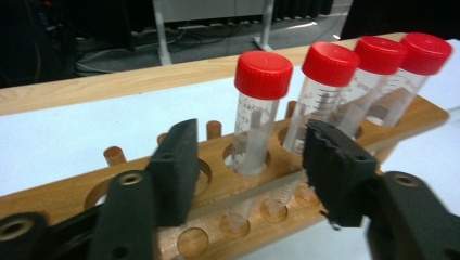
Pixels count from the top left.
For a two-finger grasp, how wide is the red cap @ (264,67)? Answer in millimetres. No need to be exact.
19
what depth is the red cap @ (264,67) at
Answer in millimetres. No need to be exact.
82
